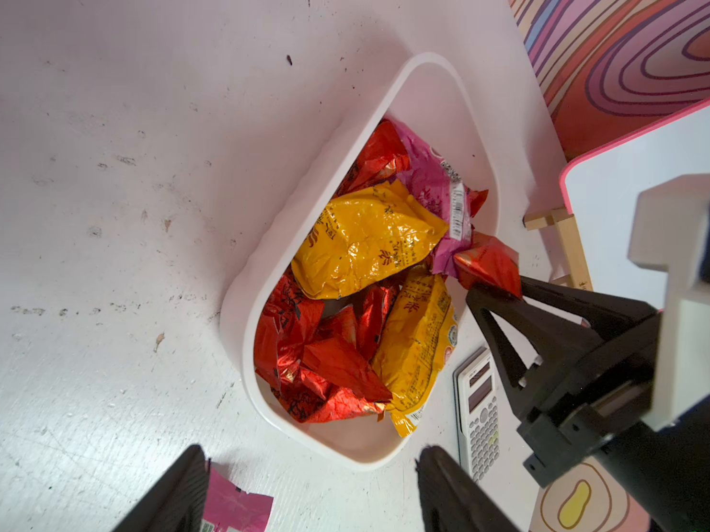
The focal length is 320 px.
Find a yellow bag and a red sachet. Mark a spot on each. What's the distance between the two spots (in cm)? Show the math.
Yellow bag: at (375, 232), depth ≈ 19.4 cm
Red sachet: at (487, 264), depth ≈ 21.4 cm
Offset in the image plane ≈ 8.0 cm
Depth offset = 21.4 - 19.4 = 2.0 cm
Straight-line distance = √(offset in the image plane² + depth offset²) = √(8.0² + 2.0²) = 8.2 cm
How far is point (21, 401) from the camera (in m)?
0.151
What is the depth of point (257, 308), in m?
0.146
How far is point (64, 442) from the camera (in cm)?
16.3
